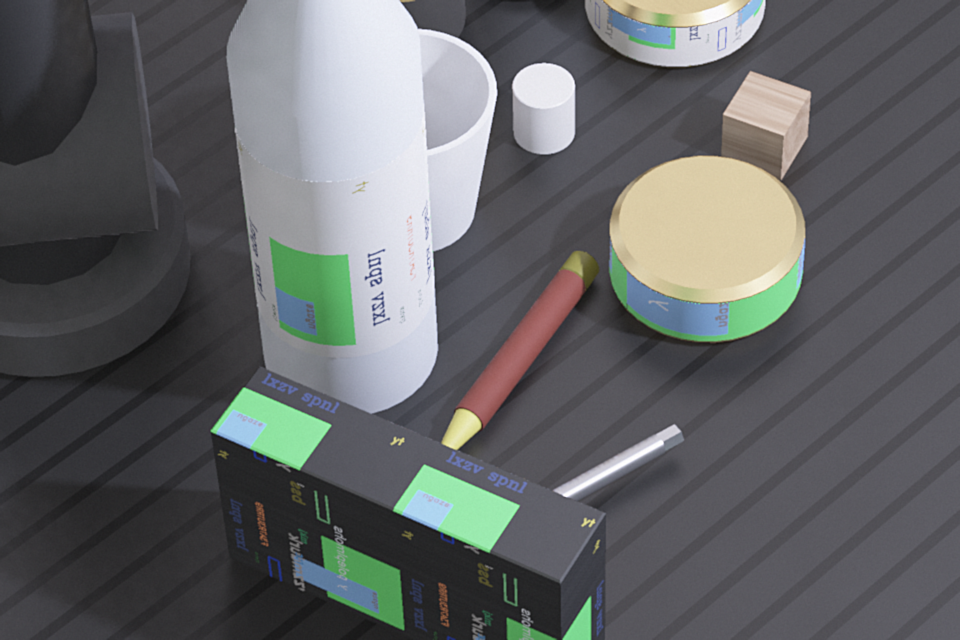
What's the depth of the block seen at (x=766, y=124) in this frame in m? Return JSON.
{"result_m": 1.43}
How far back from the lens is the marker seen at (x=521, y=348) in m? Return JSON.
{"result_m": 1.38}
Estimate depth: the can seen at (x=706, y=248). Report lengths in m. Return JSON.
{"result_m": 1.38}
